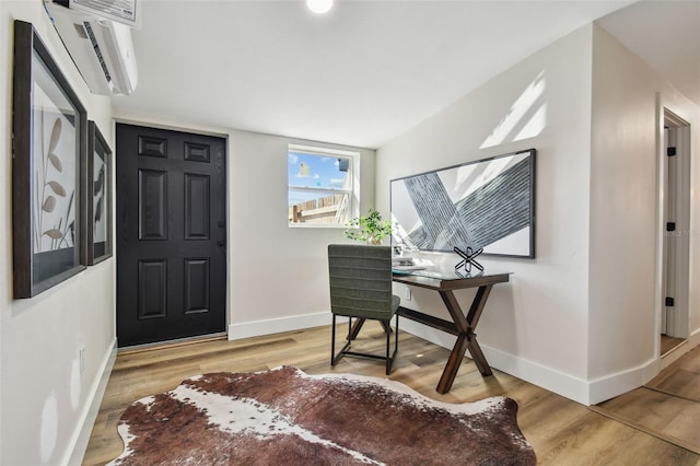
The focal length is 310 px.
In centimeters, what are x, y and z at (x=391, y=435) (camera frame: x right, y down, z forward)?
(21, 105, 162)

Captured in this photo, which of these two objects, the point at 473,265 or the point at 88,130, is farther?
the point at 473,265

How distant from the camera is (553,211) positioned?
208 centimetres

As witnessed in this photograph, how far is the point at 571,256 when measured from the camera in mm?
1979

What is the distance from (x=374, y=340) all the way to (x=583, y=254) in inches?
74.6

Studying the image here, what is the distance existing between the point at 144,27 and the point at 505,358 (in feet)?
10.4

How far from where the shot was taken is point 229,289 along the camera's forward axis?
3115 mm

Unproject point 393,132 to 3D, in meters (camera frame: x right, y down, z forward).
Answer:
(0.47, -1.10, 3.43)

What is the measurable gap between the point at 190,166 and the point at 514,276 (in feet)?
9.91

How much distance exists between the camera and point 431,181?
3.01 meters

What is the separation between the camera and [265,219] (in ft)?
10.7

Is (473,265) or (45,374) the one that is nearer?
(45,374)

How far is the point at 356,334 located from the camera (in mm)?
3045

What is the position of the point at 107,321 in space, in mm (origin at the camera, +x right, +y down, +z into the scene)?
(-1862, 677, 2398)

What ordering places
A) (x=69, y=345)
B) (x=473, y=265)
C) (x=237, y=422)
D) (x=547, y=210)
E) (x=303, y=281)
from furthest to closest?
(x=303, y=281), (x=473, y=265), (x=547, y=210), (x=237, y=422), (x=69, y=345)

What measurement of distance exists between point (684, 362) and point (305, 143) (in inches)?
156

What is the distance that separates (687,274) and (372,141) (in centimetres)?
321

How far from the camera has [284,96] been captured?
2557 mm

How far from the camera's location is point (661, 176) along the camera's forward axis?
7.44 feet

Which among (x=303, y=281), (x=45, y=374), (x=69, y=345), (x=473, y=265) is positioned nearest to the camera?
(x=45, y=374)

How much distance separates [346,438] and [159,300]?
7.37 ft

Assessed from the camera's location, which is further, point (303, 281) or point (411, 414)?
point (303, 281)

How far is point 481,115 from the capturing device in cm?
255
